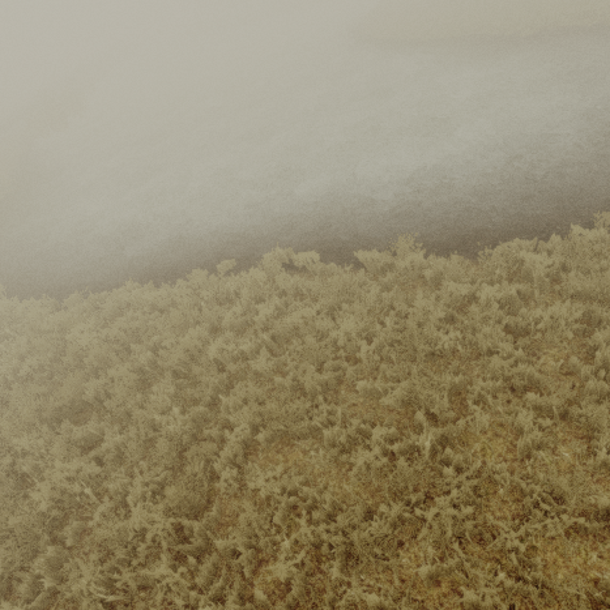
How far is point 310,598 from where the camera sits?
4.53 metres

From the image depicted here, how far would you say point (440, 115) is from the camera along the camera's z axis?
13.3m

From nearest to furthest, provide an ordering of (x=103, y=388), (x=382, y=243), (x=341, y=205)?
(x=103, y=388) → (x=382, y=243) → (x=341, y=205)

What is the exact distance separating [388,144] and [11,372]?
11.3m

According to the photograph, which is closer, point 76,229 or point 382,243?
point 382,243

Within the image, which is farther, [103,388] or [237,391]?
[103,388]

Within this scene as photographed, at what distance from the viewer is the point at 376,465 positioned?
4958 mm

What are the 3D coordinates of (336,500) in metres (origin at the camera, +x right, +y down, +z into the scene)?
(0.37, 2.22, 4.89)

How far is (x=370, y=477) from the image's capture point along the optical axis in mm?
5169

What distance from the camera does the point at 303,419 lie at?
5748 mm

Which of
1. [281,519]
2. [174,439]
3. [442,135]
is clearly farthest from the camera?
[442,135]

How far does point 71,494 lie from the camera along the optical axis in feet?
19.8

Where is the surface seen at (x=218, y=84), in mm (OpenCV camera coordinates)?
(-5699, -14753, 27332)

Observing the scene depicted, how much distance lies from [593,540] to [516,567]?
832 mm

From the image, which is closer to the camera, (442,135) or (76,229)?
(442,135)

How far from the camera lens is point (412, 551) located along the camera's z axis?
14.9 feet

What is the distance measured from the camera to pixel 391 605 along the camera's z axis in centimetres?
406

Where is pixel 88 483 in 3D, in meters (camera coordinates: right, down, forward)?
(-3.14, 2.58, 6.43)

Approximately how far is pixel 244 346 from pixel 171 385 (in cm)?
129

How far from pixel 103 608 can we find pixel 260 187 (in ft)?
34.8

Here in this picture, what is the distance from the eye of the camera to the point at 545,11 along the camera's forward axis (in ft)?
55.8

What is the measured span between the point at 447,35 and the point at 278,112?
1015 cm
